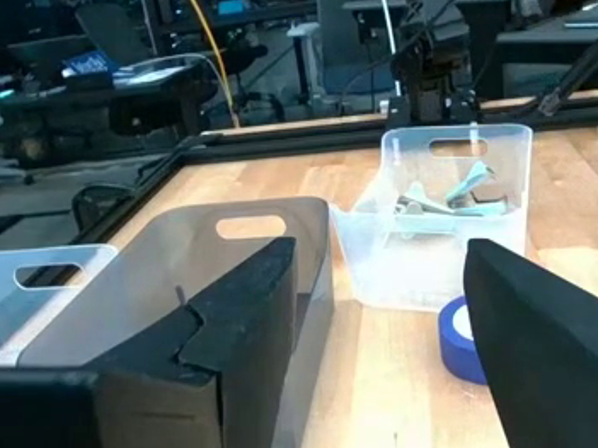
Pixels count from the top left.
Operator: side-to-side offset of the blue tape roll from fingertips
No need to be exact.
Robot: right by 7 centimetres
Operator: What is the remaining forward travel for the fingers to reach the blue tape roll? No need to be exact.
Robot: ~21 centimetres
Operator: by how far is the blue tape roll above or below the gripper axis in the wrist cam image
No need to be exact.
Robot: down by 17 centimetres
